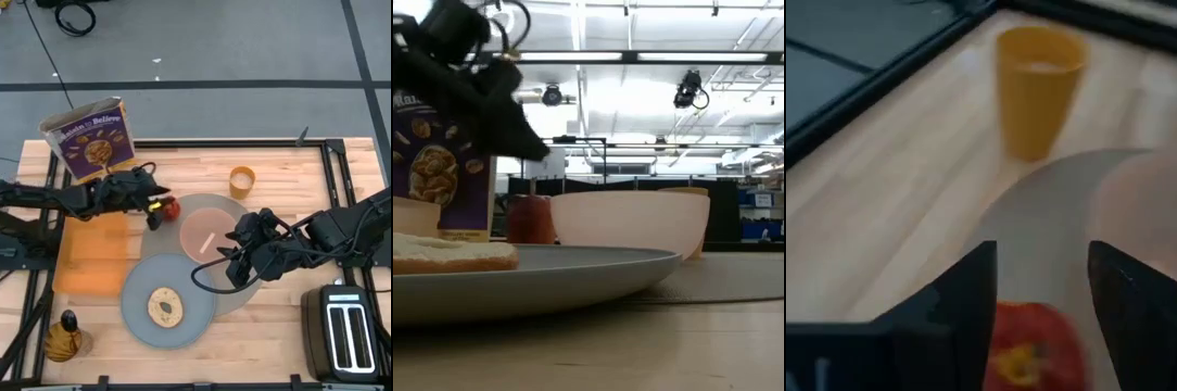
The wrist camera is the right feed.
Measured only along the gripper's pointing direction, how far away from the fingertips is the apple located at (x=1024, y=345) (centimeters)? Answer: The apple located at (x=1024, y=345) lies ahead of the gripper tips, along the gripper axis, by 2.0 cm.
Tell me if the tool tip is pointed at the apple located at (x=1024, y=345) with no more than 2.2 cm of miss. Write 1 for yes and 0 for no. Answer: 0
